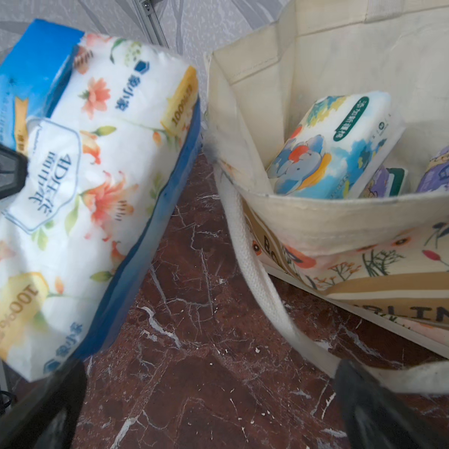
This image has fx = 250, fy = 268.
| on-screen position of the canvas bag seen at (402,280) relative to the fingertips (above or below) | above |
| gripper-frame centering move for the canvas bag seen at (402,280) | 6 inches right, 1 inch down |
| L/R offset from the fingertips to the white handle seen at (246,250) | 1 inch right |
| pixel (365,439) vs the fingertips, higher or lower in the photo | lower |
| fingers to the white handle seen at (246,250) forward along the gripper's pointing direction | 3 inches |
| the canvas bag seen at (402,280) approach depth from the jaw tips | 3 inches |
